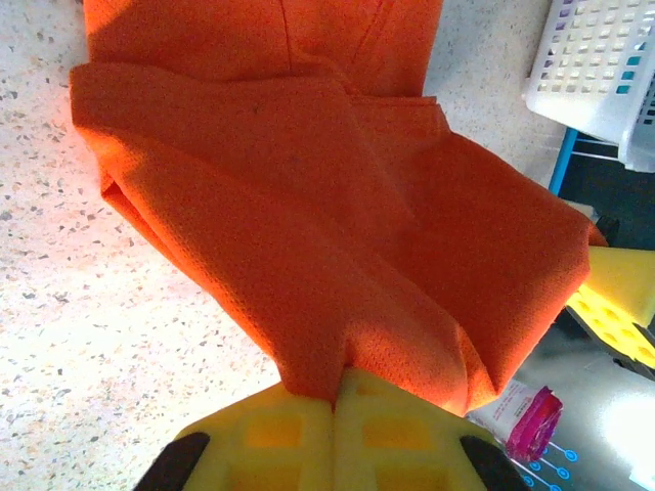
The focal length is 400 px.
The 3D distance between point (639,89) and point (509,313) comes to 267 mm.
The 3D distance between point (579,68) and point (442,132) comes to 189 mm.
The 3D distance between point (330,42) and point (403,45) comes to 57 mm.
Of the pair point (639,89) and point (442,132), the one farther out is point (639,89).
